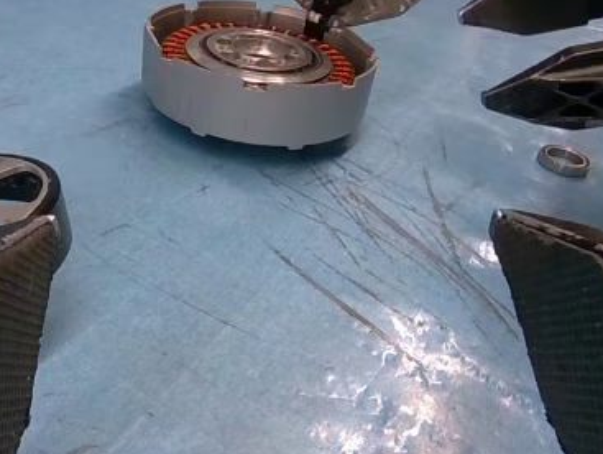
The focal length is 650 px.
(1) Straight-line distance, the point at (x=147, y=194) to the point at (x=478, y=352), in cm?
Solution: 10.9 cm
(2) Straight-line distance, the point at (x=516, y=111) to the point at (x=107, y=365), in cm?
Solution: 15.0 cm
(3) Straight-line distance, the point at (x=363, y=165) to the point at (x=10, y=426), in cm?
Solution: 18.5 cm
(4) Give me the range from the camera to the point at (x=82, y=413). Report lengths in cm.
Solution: 13.7 cm
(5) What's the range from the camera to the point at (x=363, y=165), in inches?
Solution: 9.8 in
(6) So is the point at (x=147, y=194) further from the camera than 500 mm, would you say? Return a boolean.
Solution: false
